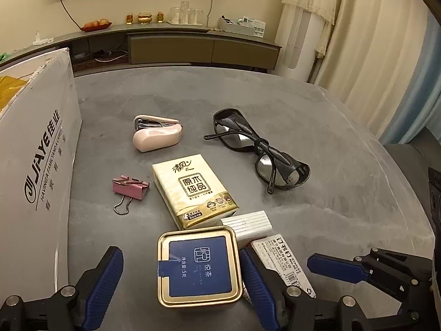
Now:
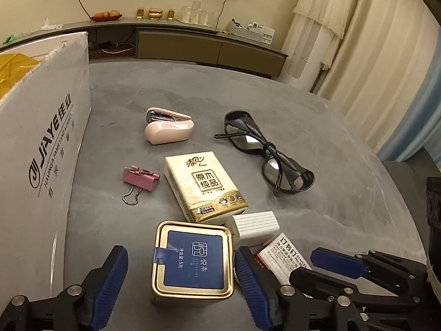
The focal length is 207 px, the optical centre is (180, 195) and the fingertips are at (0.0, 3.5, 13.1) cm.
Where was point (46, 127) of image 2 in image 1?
[37, 145]
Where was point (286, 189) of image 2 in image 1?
[281, 185]
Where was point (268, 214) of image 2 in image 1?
[260, 214]
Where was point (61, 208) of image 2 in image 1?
[60, 220]
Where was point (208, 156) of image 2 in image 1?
[196, 160]
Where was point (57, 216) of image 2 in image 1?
[57, 228]
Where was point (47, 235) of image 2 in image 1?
[48, 247]
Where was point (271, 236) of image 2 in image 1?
[263, 237]
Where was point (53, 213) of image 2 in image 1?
[52, 225]
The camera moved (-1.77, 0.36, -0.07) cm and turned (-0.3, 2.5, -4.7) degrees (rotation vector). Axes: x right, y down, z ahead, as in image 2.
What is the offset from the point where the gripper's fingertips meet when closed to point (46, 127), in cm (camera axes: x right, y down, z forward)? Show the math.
In image 1: (37, 145)
Lens distortion: too large to triangulate
Estimated depth ≈ 11.7 cm
Right of the camera ≈ -9.4 cm
Down from the camera ≈ -4.7 cm
Offset = (right, down, depth) − fingertips = (-9.4, -4.7, 11.7) − (0.0, 3.5, 13.1) = (-9.4, -8.2, -1.4) cm
If I closed now, would that point be between the fingertips? no
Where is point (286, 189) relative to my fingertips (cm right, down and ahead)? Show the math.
In image 1: (281, 185)
Lens distortion: too large to triangulate
Estimated depth ≈ 21.3 cm
Right of the camera ≈ 12.0 cm
Down from the camera ≈ -0.7 cm
Offset = (right, down, depth) − fingertips = (12.0, -0.7, 21.3) − (0.0, 3.5, 13.1) = (12.0, -4.2, 8.2) cm
If I closed now, would that point be between the fingertips? no
